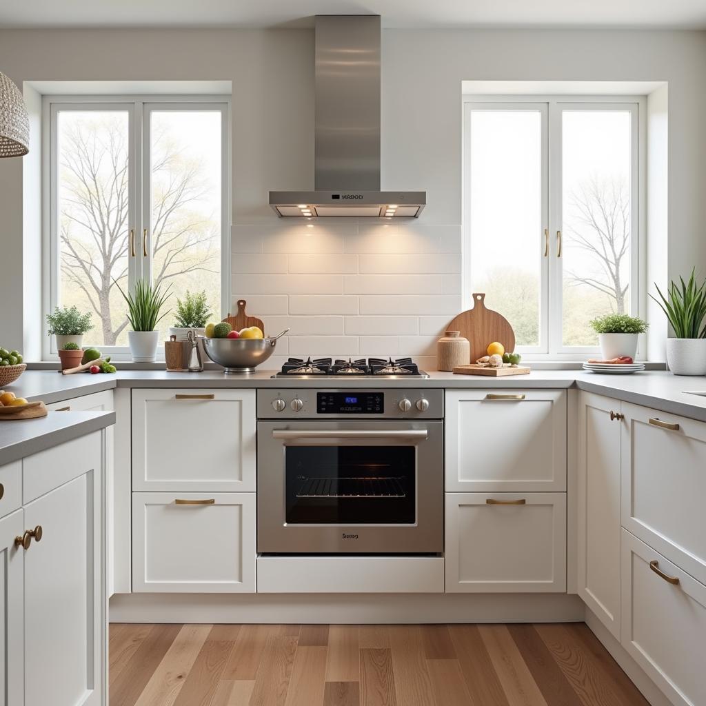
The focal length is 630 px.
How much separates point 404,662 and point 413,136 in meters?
2.33

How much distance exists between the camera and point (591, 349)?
326 centimetres

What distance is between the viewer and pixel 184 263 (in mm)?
3295

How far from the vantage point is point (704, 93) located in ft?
10.1

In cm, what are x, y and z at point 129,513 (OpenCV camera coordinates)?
(-90, 65, 251)

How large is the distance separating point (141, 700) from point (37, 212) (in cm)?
243

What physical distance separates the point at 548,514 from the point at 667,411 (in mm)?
892

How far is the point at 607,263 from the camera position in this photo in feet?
10.8

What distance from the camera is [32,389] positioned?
211 centimetres

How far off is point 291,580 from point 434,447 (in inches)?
30.7

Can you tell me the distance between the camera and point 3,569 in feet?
3.47

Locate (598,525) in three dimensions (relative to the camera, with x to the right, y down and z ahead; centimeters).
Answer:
(90, 63, 229)

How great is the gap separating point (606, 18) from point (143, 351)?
9.00 ft

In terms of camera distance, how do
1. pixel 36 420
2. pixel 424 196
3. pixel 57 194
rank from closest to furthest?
pixel 36 420 → pixel 424 196 → pixel 57 194

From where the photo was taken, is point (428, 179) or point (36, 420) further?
point (428, 179)

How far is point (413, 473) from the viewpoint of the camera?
2.52 metres

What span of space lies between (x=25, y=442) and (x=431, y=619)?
1.94 meters

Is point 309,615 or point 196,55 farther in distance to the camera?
point 196,55

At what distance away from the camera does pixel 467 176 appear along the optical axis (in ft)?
10.8

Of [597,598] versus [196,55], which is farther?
[196,55]

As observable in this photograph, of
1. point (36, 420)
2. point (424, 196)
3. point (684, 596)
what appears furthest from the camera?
point (424, 196)

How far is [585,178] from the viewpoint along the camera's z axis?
3.28 meters

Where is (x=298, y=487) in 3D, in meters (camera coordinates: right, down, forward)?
(-0.22, 0.54, 2.52)
